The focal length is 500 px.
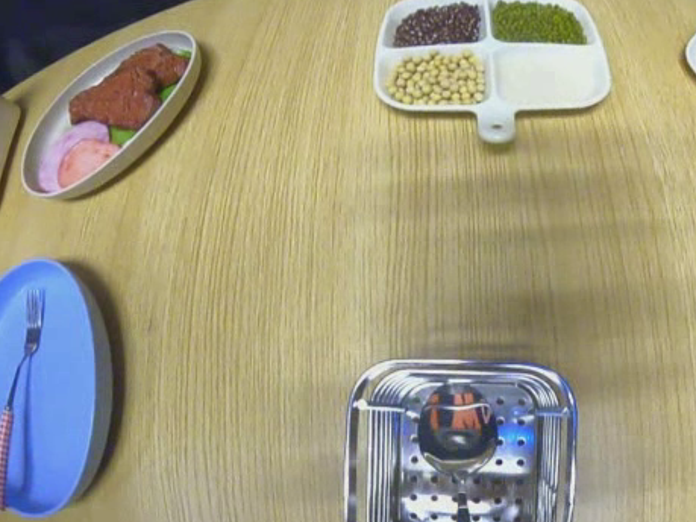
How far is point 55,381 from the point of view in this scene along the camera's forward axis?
1.047 ft

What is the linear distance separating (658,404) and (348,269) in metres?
0.190

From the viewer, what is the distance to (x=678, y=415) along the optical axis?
19.9 centimetres

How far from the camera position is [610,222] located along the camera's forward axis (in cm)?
25.3

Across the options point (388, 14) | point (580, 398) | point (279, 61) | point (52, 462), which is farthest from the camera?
point (279, 61)

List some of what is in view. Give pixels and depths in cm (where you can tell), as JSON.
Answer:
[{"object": "fork", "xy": [2, 457]}, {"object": "blue plate", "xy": [73, 442], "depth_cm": 29.5}, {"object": "wire cutlery holder", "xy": [461, 480]}]

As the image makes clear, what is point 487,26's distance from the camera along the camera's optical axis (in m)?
0.320

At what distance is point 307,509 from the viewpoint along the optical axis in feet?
0.782

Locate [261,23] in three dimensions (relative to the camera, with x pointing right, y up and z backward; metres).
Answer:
(-0.097, 0.266, -0.424)

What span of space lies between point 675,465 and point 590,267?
130mm

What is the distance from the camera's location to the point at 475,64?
1.012 feet

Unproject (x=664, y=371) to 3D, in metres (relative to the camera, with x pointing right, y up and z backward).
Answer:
(0.161, -0.059, -0.210)

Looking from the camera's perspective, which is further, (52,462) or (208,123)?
(208,123)

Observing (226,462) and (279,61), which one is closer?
(226,462)

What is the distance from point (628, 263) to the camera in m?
0.240

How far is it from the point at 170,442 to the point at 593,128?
1.139 ft

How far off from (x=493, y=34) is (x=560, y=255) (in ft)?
0.663

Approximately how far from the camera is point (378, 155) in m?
0.314
